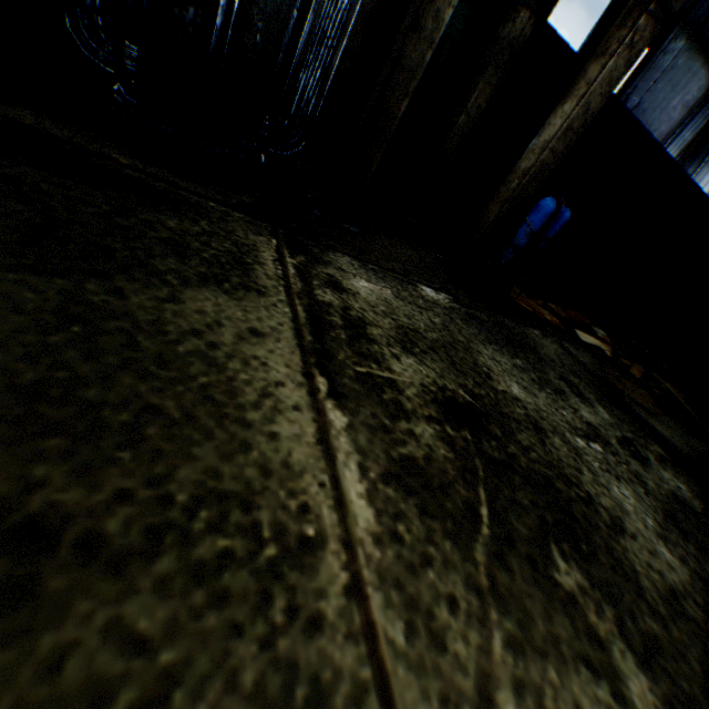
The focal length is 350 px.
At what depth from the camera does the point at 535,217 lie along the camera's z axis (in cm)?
420

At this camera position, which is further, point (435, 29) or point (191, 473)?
point (435, 29)

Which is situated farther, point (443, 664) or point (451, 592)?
point (451, 592)

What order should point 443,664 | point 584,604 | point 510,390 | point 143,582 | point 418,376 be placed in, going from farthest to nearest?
point 510,390
point 418,376
point 584,604
point 443,664
point 143,582

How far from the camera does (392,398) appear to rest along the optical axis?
1984mm

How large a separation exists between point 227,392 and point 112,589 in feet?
2.40

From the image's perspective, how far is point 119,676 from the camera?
2.41ft

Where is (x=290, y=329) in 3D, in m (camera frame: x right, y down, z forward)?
(-0.36, -0.14, 2.01)

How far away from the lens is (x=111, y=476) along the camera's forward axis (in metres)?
1.01

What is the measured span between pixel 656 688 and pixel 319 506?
4.90 feet

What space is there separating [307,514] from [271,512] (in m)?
0.12

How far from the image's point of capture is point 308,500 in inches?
49.3

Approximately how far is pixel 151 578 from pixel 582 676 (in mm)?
1479

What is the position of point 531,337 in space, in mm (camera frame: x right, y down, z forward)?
(2253, -219, 4520)

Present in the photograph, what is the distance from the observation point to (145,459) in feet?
3.57

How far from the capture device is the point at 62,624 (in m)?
0.75

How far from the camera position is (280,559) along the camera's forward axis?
106 centimetres

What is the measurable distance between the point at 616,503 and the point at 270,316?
251cm

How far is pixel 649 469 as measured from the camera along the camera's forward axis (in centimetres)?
307

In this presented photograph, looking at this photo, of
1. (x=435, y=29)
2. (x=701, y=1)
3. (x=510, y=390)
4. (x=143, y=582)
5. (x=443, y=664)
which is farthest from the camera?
(x=701, y=1)

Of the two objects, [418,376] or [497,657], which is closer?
[497,657]

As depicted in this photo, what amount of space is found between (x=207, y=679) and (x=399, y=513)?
0.80 metres

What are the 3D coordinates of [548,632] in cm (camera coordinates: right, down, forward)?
(73, 104, 132)
